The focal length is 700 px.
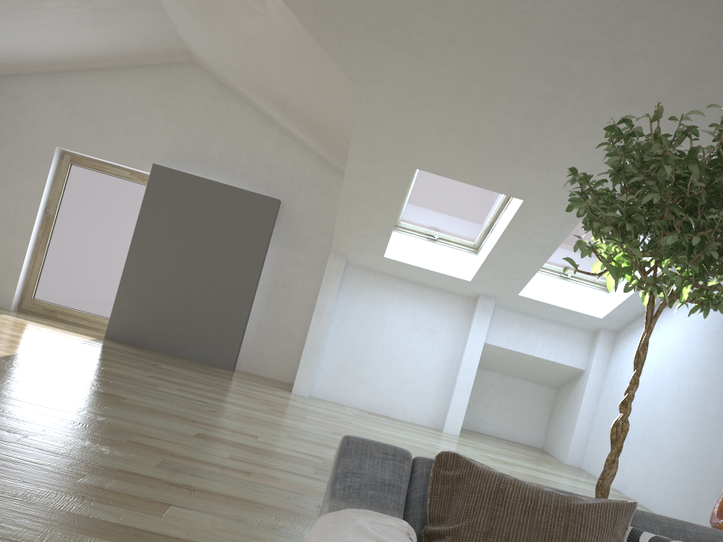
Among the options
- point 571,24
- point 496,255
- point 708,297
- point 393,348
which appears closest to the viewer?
point 708,297

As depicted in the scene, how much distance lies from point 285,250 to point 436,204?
253 centimetres

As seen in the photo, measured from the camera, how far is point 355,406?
27.4 feet

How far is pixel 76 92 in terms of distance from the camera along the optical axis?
938cm

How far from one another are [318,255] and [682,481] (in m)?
5.24

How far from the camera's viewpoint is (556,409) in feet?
29.9

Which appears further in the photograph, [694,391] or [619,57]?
[694,391]

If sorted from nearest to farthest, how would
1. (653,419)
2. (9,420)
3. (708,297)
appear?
(708,297)
(9,420)
(653,419)

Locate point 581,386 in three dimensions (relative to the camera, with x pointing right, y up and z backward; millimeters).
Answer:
(2725, -1434, -8440)

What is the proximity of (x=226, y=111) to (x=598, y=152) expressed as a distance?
212 inches

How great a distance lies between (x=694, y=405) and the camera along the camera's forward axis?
6.14 metres

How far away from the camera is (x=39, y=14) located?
7804 millimetres

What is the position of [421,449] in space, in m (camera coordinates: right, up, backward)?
(0.56, -1.68, -6.48)

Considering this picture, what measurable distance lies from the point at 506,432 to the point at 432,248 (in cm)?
290

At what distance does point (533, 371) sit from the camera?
8936 millimetres

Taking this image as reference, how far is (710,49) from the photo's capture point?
4.47 meters

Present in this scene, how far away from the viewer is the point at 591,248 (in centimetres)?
230

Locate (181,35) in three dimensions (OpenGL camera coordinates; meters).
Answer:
(-2.06, 2.71, -8.54)

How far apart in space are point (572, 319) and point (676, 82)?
159 inches

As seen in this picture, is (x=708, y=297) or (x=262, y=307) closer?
(x=708, y=297)

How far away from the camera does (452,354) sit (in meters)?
8.44

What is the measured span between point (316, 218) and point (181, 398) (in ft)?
13.1
